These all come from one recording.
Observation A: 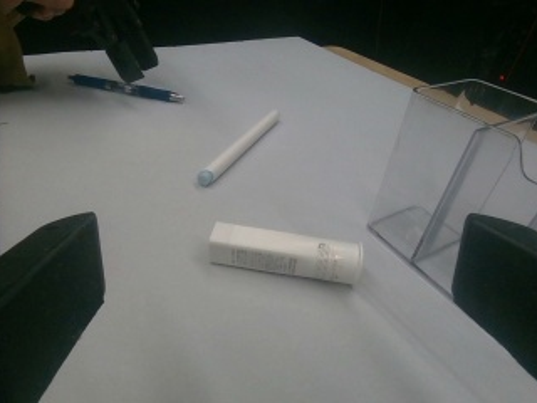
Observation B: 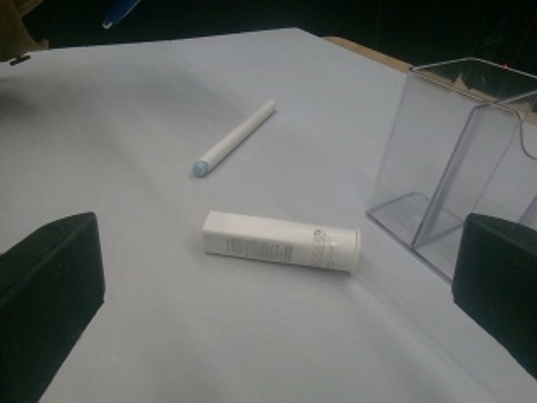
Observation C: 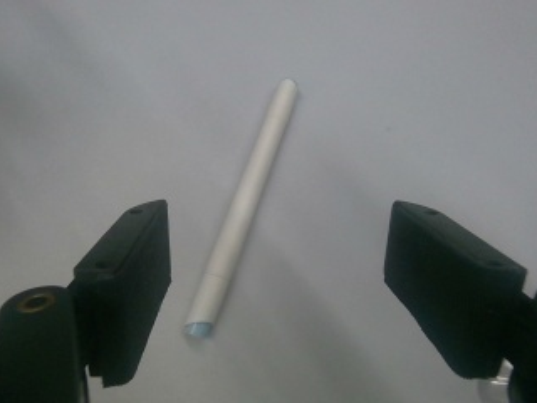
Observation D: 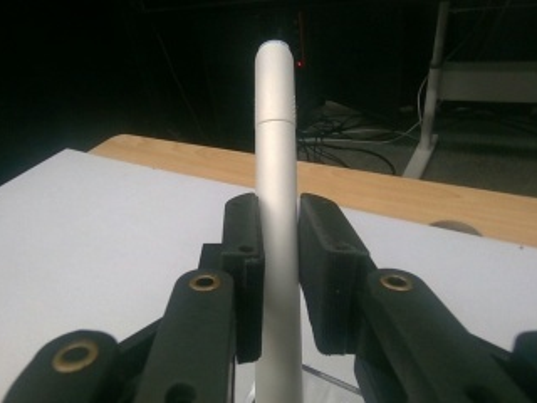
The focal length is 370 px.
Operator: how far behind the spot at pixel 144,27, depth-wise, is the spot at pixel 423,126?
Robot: 36.5 cm more distance.
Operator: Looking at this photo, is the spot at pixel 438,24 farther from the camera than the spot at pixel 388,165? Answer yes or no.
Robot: No
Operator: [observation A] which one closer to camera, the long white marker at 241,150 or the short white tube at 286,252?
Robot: The short white tube, by the look of it.
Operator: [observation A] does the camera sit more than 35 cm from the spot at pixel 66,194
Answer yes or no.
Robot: No
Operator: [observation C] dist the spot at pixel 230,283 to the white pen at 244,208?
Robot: Around 3.7 cm, point to point.
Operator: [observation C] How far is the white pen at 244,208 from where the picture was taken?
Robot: Somewhere near 18.4 cm.
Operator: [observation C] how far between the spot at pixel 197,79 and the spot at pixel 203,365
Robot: About 16.2 cm apart.
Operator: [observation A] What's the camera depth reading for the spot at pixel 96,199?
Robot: About 25.8 cm from the camera.
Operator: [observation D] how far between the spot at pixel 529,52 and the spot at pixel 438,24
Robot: I'd say 42.3 cm.
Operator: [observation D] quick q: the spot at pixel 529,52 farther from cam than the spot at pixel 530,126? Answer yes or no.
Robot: No
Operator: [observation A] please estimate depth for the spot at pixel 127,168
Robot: Its depth is about 29.4 cm.
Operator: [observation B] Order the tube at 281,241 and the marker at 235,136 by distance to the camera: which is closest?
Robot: The tube is closest.
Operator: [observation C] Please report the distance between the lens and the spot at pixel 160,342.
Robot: About 16.9 cm.
